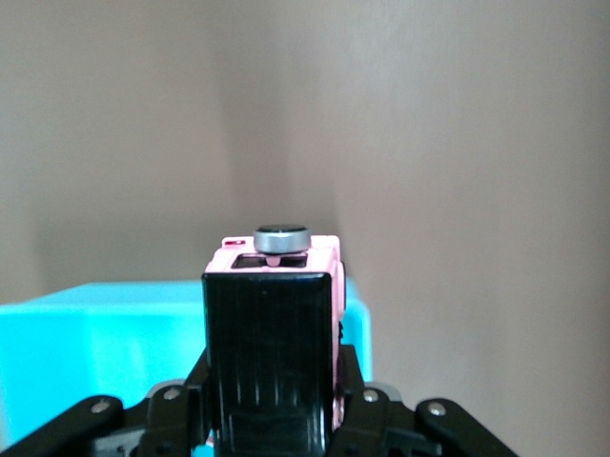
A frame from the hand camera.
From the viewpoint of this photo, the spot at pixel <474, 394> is 31.3 cm away.
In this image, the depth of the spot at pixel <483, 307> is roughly 30.2 cm.
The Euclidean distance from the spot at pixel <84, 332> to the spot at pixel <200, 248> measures 15.3 cm.
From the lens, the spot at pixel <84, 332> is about 35.9 cm away.
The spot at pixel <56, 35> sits 31.9 cm from the camera.
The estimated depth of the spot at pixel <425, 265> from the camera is 30.3 cm.
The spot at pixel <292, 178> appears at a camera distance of 30.8 cm.
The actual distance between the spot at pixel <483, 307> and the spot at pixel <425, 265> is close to 5.9 cm.
